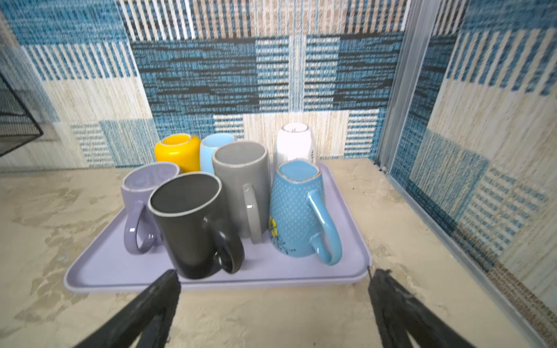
Suppose the blue patterned mug at (300, 219) stays put and the yellow mug at (177, 149) is blown away from it. Would the yellow mug at (177, 149) drift to the right in the photo?
[1] no [2] yes
[1]

A puck slides from the yellow mug at (177, 149) horizontally toward the left border of the image. Will it go over the image's central vertical line?
[1] no [2] yes
[1]

